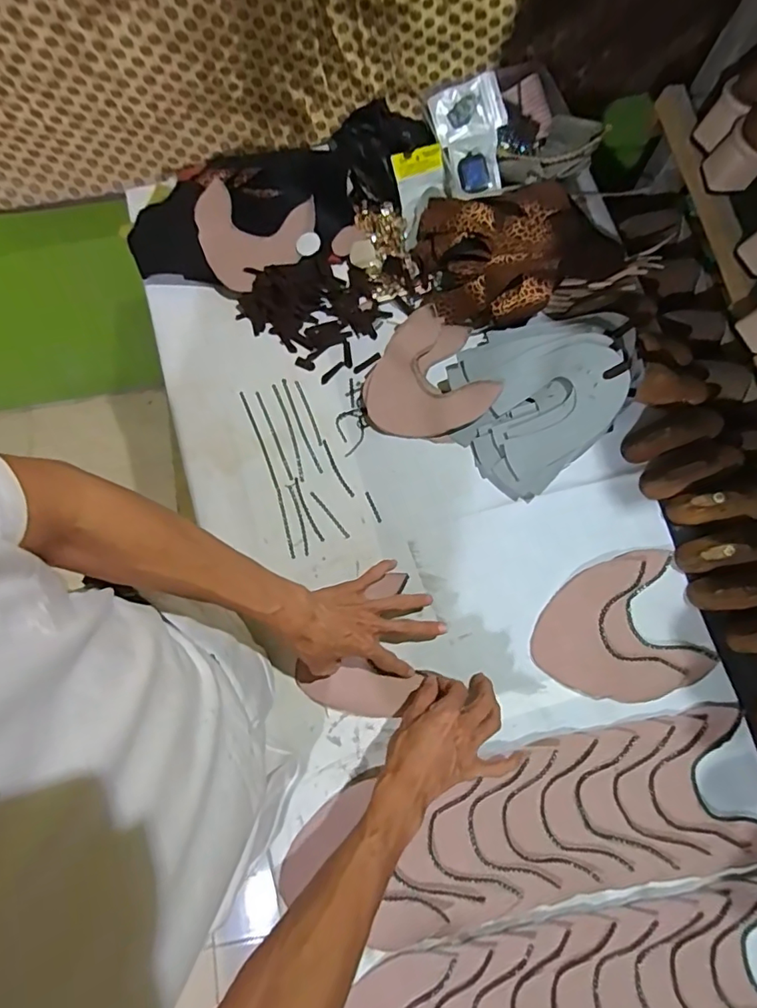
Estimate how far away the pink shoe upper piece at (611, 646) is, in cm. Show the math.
Opposite edges: (533, 629), (667, 568)
Real size ≈ 18.1 cm
Size in the image = √((667 - 533)² + (629 - 568)²) = 147 px
Focal length ≈ 510 px
Distance from the camera = focal length × real size / size in the image = 510 × 18.1 / 147 = 62.8 cm
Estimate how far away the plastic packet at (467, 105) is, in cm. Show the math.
Opposite edges: (430, 120), (502, 99)
Real size ≈ 10.7 cm
Size in the image = √((502 - 430)² + (120 - 99)²) = 75 px
Distance from the camera = focal length × real size / size in the image = 510 × 10.7 / 75 = 72.8 cm
